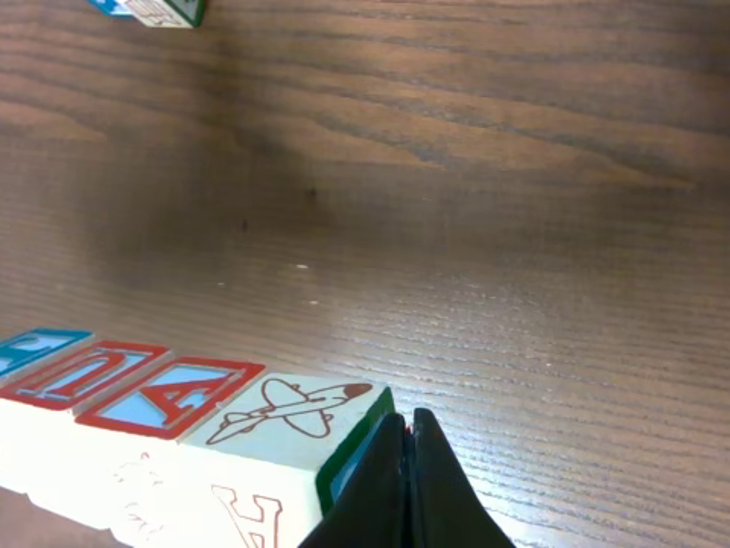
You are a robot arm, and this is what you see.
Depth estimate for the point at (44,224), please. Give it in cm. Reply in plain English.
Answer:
29 cm from the camera.
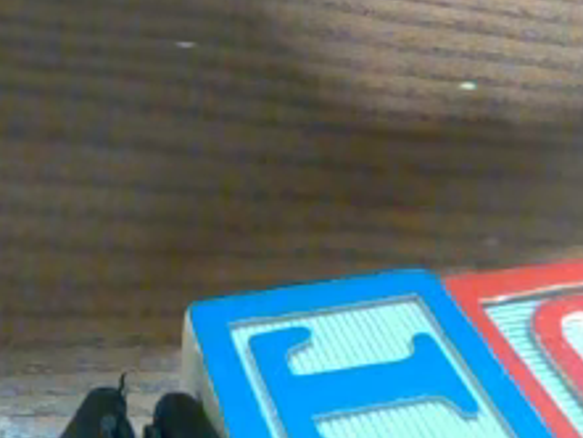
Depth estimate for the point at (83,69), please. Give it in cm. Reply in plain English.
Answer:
12 cm from the camera.
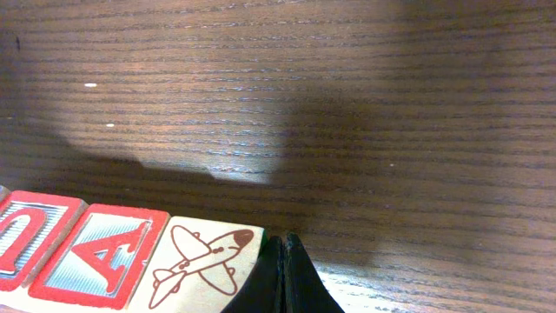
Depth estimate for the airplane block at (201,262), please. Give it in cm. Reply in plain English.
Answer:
8 cm from the camera.
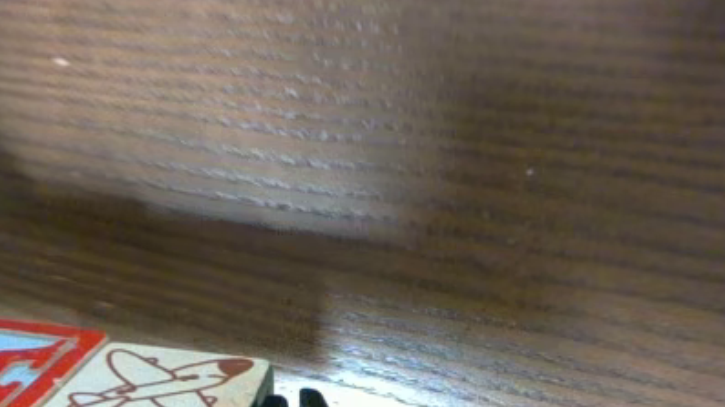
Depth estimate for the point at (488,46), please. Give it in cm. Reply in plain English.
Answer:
12 cm from the camera.
